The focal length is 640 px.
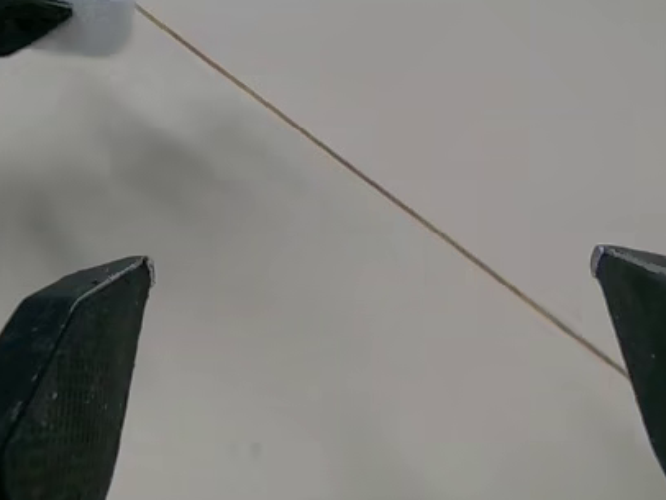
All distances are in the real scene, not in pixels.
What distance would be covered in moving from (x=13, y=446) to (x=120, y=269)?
35 mm

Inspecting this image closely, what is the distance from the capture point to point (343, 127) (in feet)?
1.135

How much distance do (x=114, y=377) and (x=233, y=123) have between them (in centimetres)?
29.5

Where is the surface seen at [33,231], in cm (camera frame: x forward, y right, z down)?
(33.0, -15.6, -1.0)

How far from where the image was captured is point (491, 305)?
0.254 metres

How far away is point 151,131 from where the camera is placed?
14.56 inches

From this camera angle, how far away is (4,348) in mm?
68

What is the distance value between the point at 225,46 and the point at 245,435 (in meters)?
0.275

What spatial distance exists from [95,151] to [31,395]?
1.075ft

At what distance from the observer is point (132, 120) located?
0.379 metres

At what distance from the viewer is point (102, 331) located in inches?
3.20

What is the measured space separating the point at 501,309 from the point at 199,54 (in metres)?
0.277

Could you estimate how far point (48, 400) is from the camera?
0.066 metres

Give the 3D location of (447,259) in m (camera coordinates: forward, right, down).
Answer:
(0.275, 0.049, 0.004)

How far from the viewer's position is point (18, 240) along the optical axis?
0.329 metres

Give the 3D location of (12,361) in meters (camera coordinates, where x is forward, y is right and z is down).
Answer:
(0.067, -0.034, 0.012)

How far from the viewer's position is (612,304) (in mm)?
99

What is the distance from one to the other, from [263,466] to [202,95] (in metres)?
0.240
